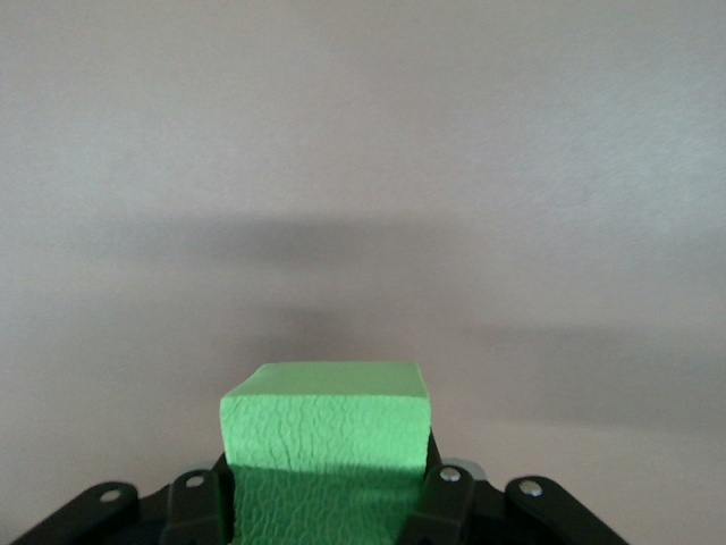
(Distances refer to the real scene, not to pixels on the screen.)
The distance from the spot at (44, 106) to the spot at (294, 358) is 26 centimeters.
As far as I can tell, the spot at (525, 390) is 28 centimeters from the camera.
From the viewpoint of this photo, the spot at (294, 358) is 31 centimeters away.
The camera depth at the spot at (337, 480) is 12 centimeters.
